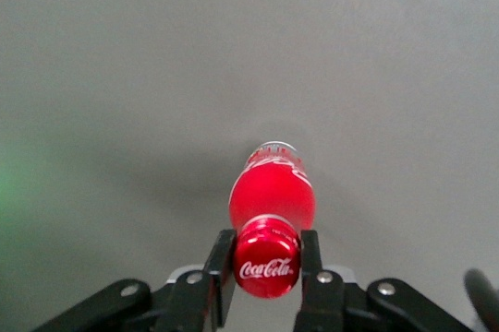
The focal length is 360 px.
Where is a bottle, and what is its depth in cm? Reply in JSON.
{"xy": [273, 196], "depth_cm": 17.3}
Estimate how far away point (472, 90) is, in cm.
36.4
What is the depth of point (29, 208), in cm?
39.2
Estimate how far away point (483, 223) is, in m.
0.393
